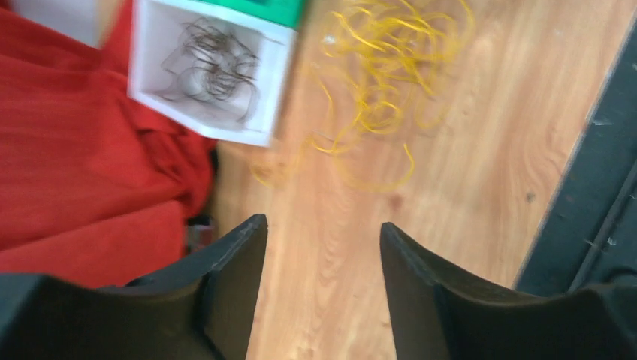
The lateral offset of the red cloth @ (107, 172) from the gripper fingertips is 24.2 cm to the left.
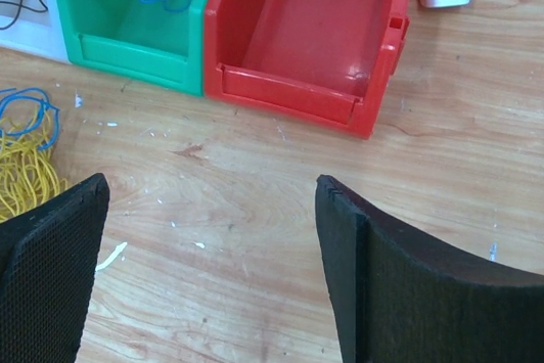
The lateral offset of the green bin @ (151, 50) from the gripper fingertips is 5.2 cm to the left.
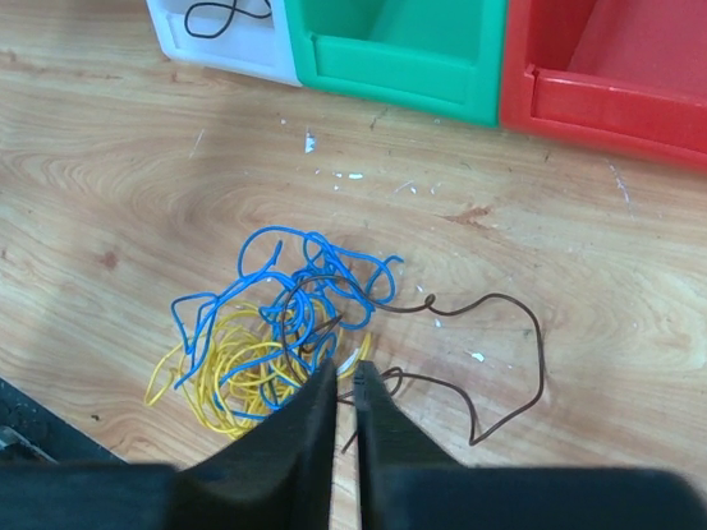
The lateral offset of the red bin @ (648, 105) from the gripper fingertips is 11.2 cm to the right.
